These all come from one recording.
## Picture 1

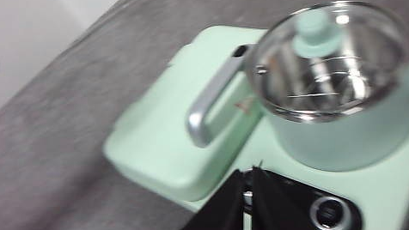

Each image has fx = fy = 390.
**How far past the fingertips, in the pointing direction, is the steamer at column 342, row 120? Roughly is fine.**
Projected onto the approach axis, the distance from the fingertips to the steamer at column 342, row 120 comes to 8 inches.

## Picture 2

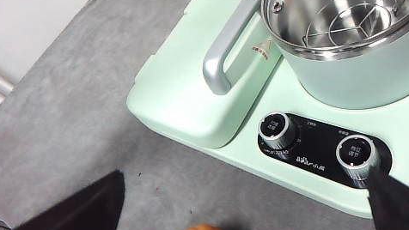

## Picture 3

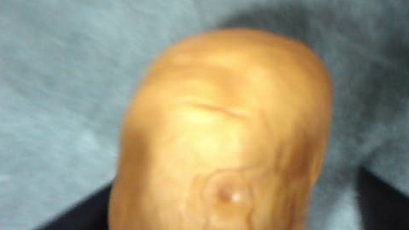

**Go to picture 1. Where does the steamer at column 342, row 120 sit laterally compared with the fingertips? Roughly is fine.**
Laterally, the steamer at column 342, row 120 lies away from the gripper tips by 3 inches to the right.

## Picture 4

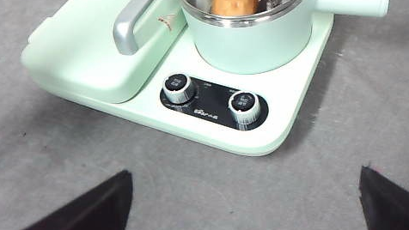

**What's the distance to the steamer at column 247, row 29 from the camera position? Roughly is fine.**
From the viewpoint of this photo, the steamer at column 247, row 29 is 16 inches away.

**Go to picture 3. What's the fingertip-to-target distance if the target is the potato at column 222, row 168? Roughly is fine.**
Straight-line range from the fingertips to the potato at column 222, row 168: 2 inches.

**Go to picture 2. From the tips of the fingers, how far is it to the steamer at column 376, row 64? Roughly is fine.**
The Euclidean distance from the gripper fingertips to the steamer at column 376, row 64 is 9 inches.

